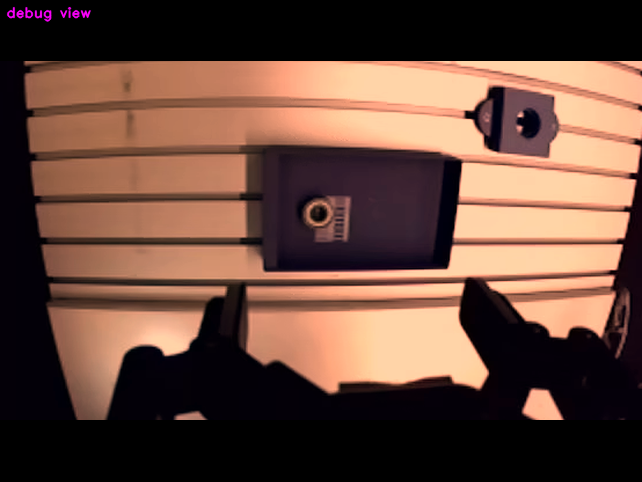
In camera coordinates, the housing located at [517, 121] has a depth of 48 centimetres.
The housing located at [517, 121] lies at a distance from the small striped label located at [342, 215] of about 24 centimetres.
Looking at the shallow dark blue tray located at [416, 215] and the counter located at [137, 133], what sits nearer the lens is the counter.
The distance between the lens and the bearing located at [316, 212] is 47 centimetres.
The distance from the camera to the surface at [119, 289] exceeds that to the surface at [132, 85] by 7 centimetres.
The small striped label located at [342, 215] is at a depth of 48 centimetres.
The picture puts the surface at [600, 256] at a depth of 57 centimetres.
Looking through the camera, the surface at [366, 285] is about 52 centimetres away.
